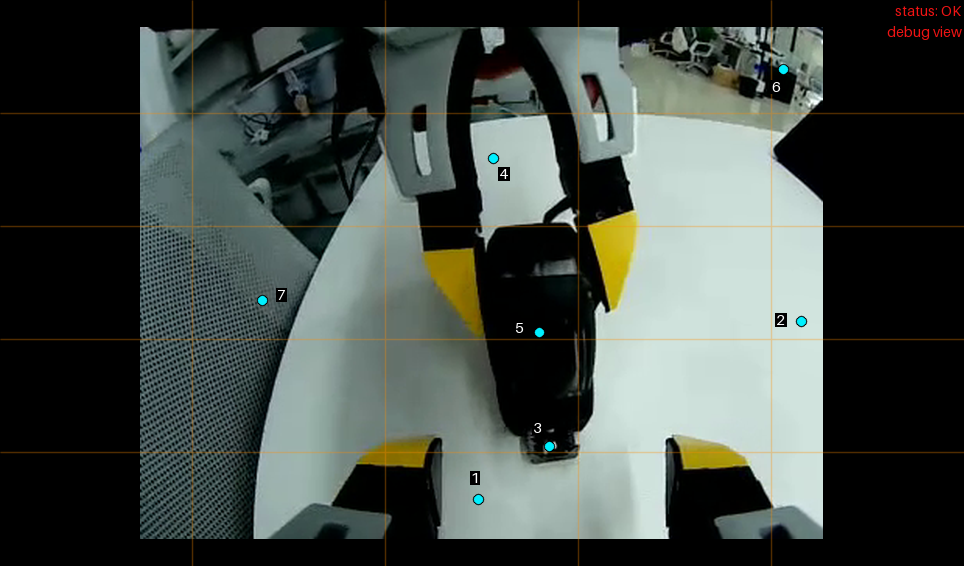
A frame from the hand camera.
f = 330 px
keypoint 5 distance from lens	12cm
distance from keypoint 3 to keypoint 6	545cm
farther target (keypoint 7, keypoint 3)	Keypoint 7
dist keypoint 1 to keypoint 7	23cm
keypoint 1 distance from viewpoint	14cm
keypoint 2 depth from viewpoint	15cm
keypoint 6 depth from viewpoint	232cm
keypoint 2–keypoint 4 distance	35cm
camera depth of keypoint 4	36cm
